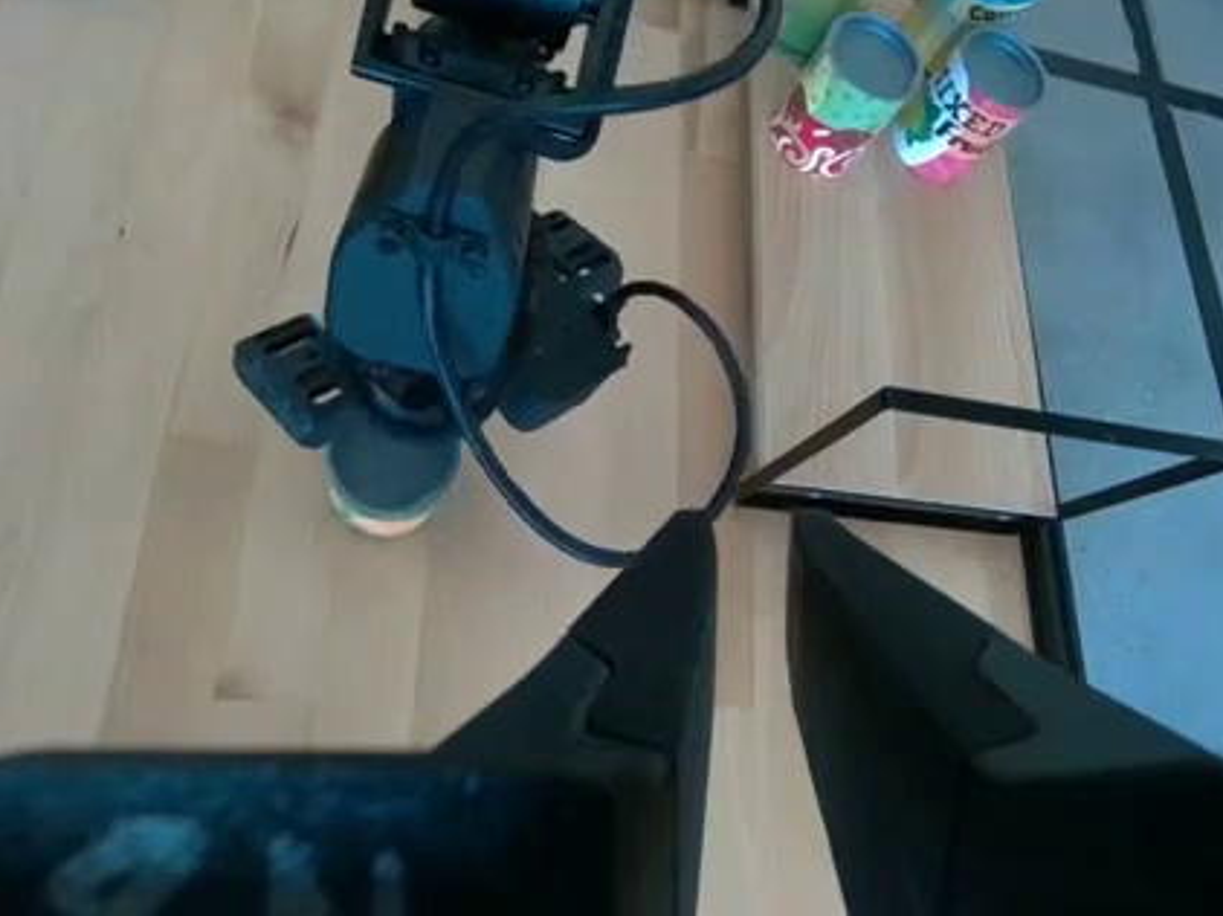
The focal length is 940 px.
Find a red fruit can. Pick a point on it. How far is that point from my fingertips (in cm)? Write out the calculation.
Where the fingertips would meet: pixel (735, 546), depth: about 10.9 cm
Red fruit can: pixel (856, 85), depth: about 55.6 cm
Forward = object depth - fingertip depth = 55.6 - 10.9 = 44.7 cm
Right of the fingertips: about 11.5 cm
Down from the fingertips: about -19.6 cm
Straight-line distance = sqrt(forward^2 + right^2 + down^2) = sqrt(44.7^2 + 11.5^2 + (-19.6)^2) = 50.1 cm
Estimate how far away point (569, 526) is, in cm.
53.9
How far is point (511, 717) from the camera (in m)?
0.06
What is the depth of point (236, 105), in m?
0.57
